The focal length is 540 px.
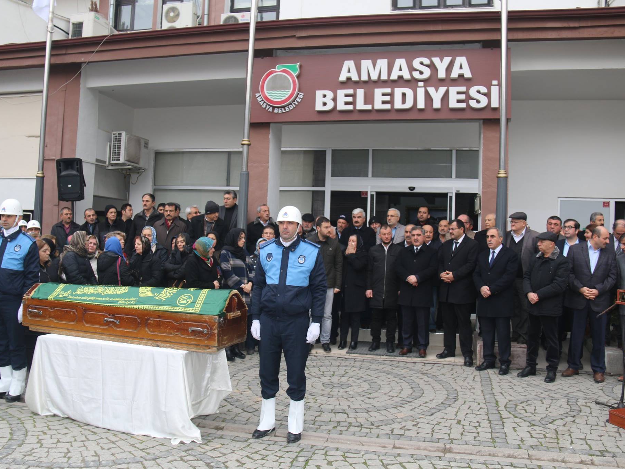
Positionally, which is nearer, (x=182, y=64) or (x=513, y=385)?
(x=513, y=385)

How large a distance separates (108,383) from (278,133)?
6.44 meters

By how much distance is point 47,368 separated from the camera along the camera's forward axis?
17.4ft

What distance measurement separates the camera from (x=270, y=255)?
5.03 metres

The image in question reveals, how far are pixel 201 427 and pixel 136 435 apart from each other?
61 centimetres

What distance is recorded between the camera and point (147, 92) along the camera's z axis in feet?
38.8

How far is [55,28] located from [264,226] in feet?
26.5

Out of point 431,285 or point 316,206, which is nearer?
point 431,285

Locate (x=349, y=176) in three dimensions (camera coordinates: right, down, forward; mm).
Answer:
(796, -1267, 11853)

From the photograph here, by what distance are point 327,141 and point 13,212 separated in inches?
286

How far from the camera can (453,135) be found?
1139 centimetres

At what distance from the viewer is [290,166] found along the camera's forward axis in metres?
12.2

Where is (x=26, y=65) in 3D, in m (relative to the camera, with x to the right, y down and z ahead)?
(-5.99, -3.53, 11.20)

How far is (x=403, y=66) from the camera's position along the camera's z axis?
9.47 m

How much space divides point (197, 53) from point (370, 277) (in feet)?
18.0

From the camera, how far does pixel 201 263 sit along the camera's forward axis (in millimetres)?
7260

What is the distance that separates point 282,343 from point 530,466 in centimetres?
226

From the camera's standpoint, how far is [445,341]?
8.01 meters

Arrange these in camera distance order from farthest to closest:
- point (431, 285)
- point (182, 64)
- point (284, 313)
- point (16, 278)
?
point (182, 64), point (431, 285), point (16, 278), point (284, 313)

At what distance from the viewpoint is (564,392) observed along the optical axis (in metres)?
6.40

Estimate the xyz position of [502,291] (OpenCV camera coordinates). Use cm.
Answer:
(252, 76, 726)

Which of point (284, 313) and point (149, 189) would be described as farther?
point (149, 189)

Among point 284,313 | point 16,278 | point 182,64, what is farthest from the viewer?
point 182,64
